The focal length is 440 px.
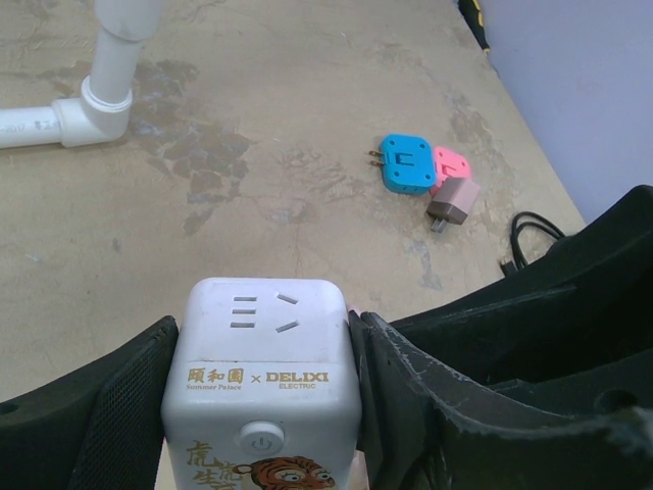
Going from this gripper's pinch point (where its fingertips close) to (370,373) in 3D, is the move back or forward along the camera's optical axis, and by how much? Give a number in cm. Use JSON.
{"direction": "back", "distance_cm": 2.0}

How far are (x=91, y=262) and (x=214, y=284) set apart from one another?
0.623 feet

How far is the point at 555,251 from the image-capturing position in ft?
0.550

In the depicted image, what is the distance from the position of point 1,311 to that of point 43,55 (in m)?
0.206

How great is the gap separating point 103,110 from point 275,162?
0.161m

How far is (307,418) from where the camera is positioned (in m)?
0.117

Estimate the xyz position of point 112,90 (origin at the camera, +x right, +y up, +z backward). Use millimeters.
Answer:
(-141, 102, -279)

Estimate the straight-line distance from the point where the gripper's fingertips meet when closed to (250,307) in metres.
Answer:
0.010

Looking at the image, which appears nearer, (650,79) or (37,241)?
(37,241)

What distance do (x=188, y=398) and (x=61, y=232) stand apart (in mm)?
232

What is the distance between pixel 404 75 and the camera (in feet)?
1.881

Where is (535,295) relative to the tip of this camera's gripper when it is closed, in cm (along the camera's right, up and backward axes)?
(9.2, 0.8, -1.2)

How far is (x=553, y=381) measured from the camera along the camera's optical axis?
0.441ft

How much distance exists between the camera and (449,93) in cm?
61.2

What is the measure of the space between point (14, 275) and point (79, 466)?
252 millimetres

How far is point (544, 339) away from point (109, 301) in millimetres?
259

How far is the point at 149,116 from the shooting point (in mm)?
358

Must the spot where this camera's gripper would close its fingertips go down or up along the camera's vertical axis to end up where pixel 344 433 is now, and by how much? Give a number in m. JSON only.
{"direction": "down", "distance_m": 0.026}

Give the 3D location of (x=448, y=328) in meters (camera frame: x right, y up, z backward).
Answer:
(0.045, -0.031, -0.167)

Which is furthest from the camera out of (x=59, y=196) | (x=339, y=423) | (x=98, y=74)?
(x=59, y=196)

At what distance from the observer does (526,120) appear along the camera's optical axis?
2.454 feet

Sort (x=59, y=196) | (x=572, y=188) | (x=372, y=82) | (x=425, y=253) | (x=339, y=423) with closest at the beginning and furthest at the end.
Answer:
1. (x=339, y=423)
2. (x=59, y=196)
3. (x=425, y=253)
4. (x=372, y=82)
5. (x=572, y=188)

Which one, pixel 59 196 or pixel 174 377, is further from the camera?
pixel 59 196

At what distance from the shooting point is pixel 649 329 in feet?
0.492

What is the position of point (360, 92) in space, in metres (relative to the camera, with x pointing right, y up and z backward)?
(0.039, 0.177, -0.514)

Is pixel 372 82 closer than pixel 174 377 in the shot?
No

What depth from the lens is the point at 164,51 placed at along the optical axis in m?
0.392
